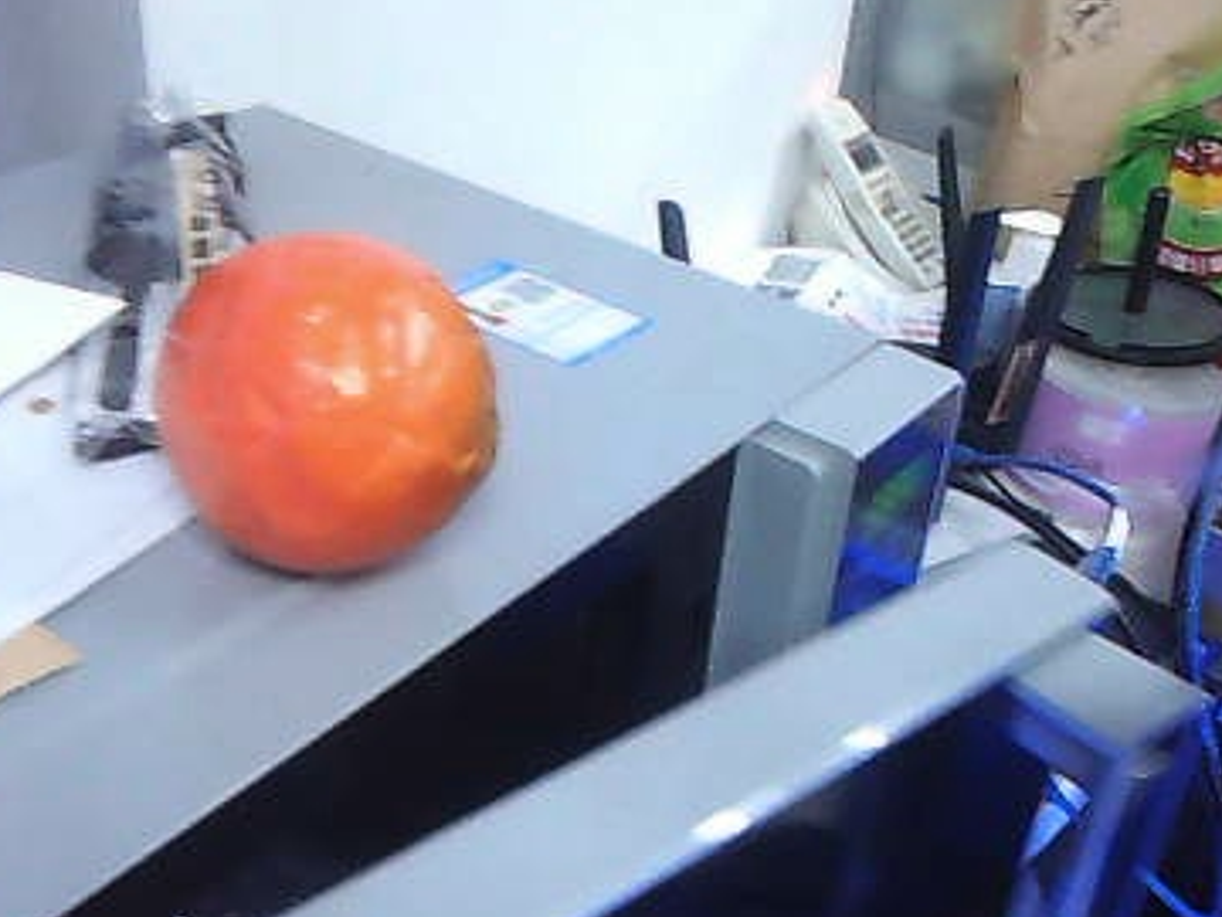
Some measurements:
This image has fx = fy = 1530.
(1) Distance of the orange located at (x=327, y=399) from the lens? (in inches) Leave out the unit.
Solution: 12.7
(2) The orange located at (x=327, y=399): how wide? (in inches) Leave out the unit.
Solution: 2.9
